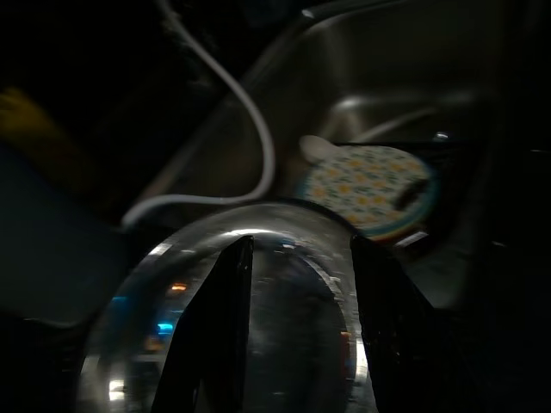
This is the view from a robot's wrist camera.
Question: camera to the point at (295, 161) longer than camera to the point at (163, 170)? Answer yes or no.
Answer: Yes

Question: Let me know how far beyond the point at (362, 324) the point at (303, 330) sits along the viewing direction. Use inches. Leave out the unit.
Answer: 2.1

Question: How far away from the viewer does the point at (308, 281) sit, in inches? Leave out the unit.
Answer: 5.8

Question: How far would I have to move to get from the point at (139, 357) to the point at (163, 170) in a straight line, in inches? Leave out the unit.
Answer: 13.7

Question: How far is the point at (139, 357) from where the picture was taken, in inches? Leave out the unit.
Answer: 6.2

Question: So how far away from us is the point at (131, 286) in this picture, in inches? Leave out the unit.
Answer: 6.9

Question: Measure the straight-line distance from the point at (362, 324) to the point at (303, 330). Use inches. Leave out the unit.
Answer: 2.3

